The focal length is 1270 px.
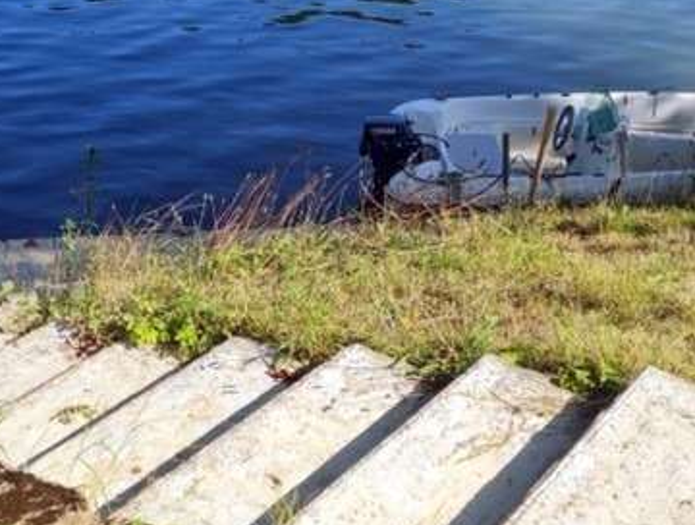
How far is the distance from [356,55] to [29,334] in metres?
11.0

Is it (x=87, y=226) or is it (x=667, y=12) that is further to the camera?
(x=667, y=12)

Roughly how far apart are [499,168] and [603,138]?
3.77ft

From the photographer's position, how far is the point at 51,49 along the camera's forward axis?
16.7 meters

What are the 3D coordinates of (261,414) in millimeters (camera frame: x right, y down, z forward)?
(-342, 601, 5117)

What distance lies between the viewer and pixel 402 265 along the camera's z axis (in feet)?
22.8

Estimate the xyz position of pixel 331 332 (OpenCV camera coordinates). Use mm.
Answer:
(-76, 326, 5960)

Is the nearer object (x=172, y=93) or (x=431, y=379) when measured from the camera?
(x=431, y=379)

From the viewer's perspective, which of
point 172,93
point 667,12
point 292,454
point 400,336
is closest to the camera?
point 292,454

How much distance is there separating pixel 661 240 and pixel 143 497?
4.21 meters

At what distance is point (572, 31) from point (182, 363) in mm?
12762

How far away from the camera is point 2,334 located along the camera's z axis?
629cm

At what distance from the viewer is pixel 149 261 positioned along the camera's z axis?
22.4 feet

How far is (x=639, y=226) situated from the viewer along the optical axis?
8.12 m

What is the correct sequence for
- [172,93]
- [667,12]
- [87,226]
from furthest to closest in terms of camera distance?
[667,12]
[172,93]
[87,226]

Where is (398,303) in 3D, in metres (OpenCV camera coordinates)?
(0.25, 0.20, 6.31)

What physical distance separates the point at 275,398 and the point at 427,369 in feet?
2.39

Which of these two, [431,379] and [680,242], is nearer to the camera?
[431,379]

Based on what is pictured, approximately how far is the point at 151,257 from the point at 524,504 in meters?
3.14

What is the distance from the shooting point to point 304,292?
21.2 feet

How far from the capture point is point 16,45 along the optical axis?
54.8ft

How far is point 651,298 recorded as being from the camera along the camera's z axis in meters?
6.40

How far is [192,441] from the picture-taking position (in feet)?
16.8
